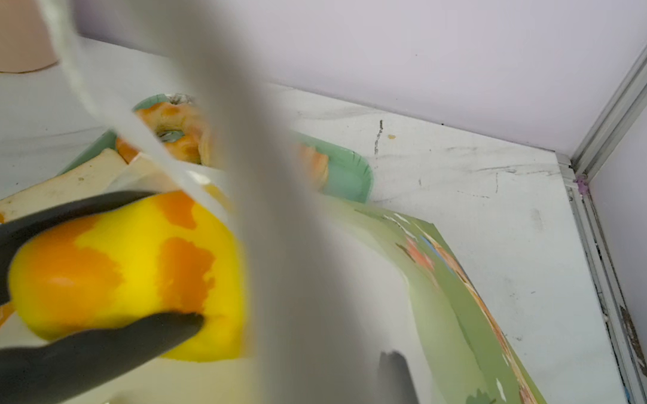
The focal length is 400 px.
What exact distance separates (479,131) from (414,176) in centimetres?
17.5

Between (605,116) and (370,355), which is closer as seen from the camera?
(370,355)

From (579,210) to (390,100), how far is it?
31.2 cm

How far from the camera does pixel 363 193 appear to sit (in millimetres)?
482

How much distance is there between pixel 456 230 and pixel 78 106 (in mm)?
492

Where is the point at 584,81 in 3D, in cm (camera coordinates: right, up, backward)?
(37.2, 16.0, -51.3)

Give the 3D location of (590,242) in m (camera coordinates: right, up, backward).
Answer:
(0.352, -0.049, -0.498)

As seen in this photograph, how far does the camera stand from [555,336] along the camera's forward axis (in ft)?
1.33

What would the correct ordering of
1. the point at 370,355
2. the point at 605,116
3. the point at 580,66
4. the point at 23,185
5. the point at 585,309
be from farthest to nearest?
the point at 605,116, the point at 580,66, the point at 23,185, the point at 585,309, the point at 370,355

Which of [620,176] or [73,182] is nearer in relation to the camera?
[73,182]

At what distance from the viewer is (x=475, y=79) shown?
0.55 m

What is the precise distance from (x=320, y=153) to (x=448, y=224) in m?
0.18

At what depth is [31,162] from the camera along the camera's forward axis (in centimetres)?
48.0

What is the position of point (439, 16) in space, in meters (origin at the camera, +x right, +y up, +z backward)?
(0.157, 0.234, -0.500)

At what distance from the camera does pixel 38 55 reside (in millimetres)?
553

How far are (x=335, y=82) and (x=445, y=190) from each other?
0.23 meters

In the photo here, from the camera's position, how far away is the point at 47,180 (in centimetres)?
42.8

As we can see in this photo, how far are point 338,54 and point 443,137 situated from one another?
0.19 metres

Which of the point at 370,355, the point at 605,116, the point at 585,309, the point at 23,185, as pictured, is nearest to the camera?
the point at 370,355

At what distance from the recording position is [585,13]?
450 mm

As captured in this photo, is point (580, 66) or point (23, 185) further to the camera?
point (580, 66)

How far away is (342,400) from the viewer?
0.11 meters

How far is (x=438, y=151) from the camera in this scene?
55.2 cm
